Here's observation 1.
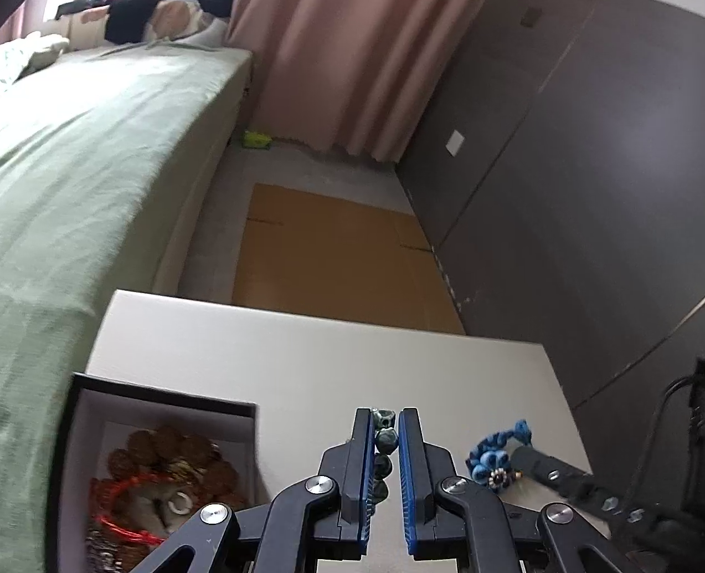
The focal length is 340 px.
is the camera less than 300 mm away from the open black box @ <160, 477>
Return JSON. {"answer": true}
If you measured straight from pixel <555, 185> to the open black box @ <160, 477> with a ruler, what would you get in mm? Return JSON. {"answer_mm": 899}
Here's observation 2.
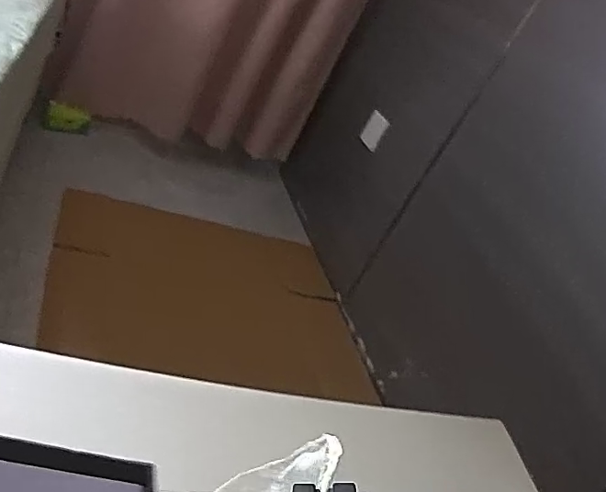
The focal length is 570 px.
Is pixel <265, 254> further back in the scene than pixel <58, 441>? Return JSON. {"answer": true}
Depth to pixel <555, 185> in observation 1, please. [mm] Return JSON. {"answer_mm": 710}
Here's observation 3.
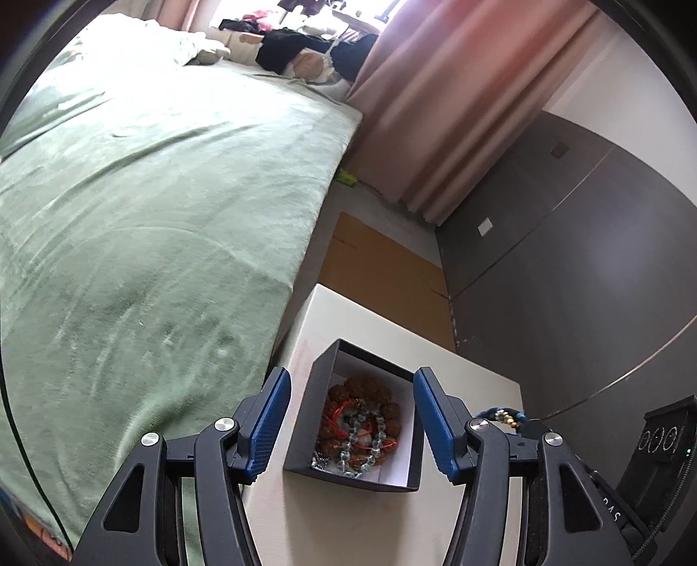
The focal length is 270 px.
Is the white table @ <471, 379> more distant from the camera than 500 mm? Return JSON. {"answer": false}
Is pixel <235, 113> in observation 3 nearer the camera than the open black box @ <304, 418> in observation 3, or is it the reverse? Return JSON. {"answer": "open black box @ <304, 418> in observation 3"}
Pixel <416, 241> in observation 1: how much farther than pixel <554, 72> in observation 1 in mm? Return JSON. {"answer_mm": 531}
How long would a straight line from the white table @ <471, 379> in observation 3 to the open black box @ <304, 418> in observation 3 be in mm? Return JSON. {"answer_mm": 284}
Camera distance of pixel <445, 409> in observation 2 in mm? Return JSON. {"answer_mm": 933}
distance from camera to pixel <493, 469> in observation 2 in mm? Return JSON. {"answer_mm": 376}
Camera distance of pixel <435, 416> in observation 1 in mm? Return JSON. {"answer_mm": 242}
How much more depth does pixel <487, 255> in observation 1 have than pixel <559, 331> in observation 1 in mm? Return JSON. {"answer_mm": 279}
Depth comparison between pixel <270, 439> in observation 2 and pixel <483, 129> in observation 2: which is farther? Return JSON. {"answer": "pixel <483, 129> in observation 2"}
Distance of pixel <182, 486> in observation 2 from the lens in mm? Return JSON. {"answer_mm": 262}
